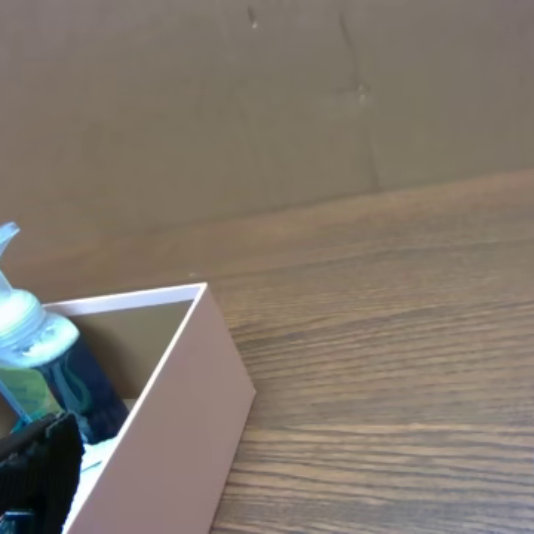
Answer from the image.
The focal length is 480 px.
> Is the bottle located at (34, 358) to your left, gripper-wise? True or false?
true
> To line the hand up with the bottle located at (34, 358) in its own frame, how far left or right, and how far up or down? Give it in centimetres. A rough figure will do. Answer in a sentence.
The gripper should go 17 cm to the left and 11 cm down.
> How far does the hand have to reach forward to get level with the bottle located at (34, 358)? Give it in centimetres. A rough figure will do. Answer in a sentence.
In the pointing direction, the distance still to close between the jaws and the bottle located at (34, 358) is 18 cm.
